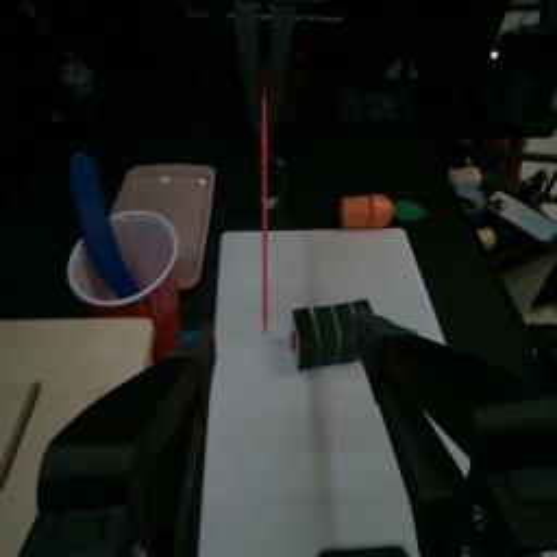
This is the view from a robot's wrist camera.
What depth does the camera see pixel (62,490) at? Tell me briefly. Somewhere near 6.0cm.
